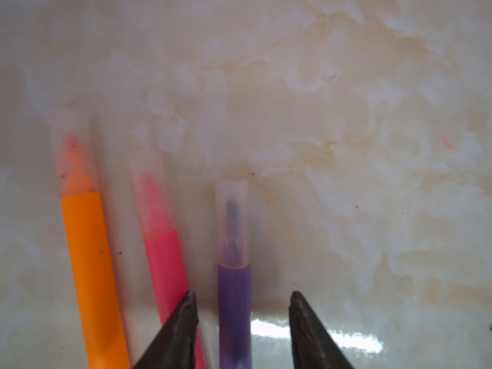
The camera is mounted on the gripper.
Q: If the orange pen at (73, 149) is tapped gently on its right side as the camera sees it, so it shifts a bit, are the pink pen at (153, 202) and the orange pen at (73, 149) further apart or closer together afterwards?
A: further apart B: closer together
A: A
Q: Which appears later when sweeping across the photo from right to left, the pink pen at (153, 202) or the orange pen at (73, 149)?
A: the pink pen B: the orange pen
A: B
